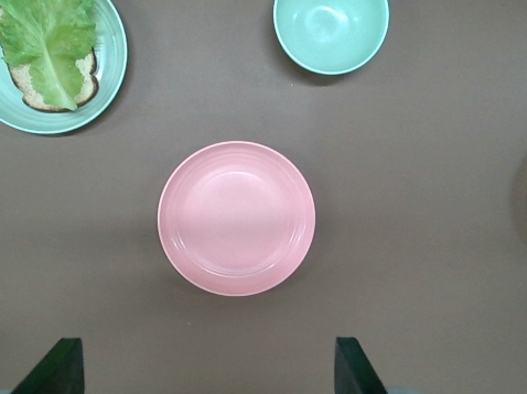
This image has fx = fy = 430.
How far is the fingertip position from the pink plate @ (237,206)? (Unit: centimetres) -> Approximately 39.5 cm
